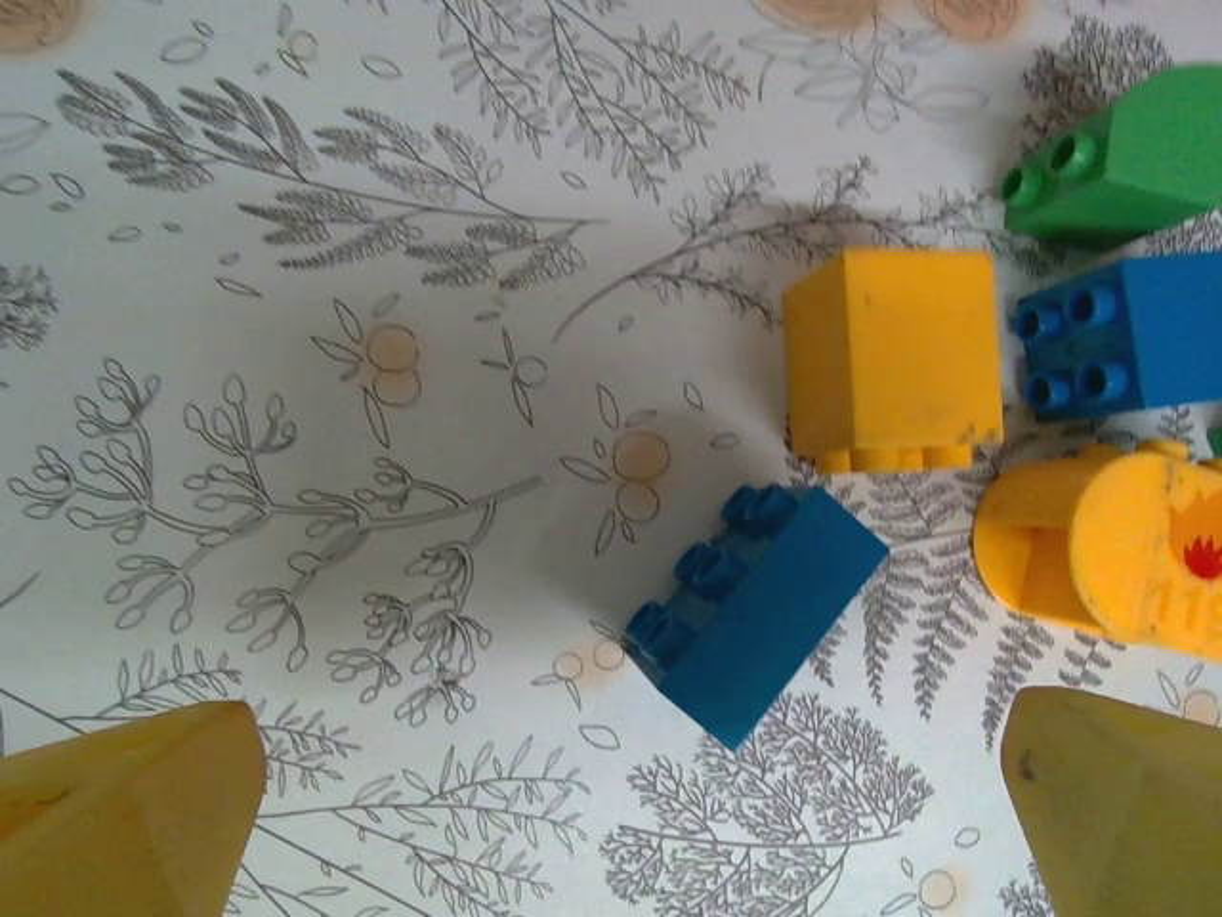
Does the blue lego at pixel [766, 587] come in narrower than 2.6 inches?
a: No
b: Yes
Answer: b: Yes
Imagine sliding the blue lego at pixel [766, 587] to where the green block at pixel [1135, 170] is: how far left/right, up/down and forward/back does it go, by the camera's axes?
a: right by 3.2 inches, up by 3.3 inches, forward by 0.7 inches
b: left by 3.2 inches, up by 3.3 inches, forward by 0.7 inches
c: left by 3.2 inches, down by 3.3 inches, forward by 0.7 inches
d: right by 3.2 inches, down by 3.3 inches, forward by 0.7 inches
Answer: a: right by 3.2 inches, up by 3.3 inches, forward by 0.7 inches
